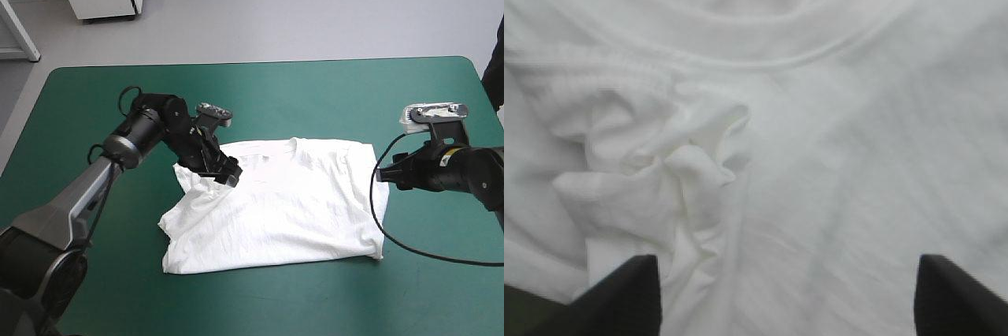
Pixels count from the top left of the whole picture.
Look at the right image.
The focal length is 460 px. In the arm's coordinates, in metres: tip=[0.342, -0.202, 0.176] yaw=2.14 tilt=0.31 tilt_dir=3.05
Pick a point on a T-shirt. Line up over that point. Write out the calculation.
T-shirt: at (893, 153)
Spot straight below the gripper: (751, 212)
Error right in the picture: about 0.069 m
Error up in the picture: about 0.025 m
Picture right, in the arm's axes = (cos(yaw), sin(yaw)) = (cos(2.14), sin(2.14)) = (-0.539, 0.842)
Picture up, in the arm's axes = (-sin(yaw), cos(yaw)) = (-0.842, -0.539)
Move = error right * picture right + error up * picture up = 0.069 * (-0.539, 0.842) + 0.025 * (-0.842, -0.539) = (-0.058, 0.045) m
Target = tip + move = (0.342, -0.202) + (-0.058, 0.045) = (0.284, -0.157) m
Length of the move = sqrt((-0.058)^2 + 0.045^2) = 0.073 m
Already lined up (within 0.02 m)? 0.073 >= 0.02, so no
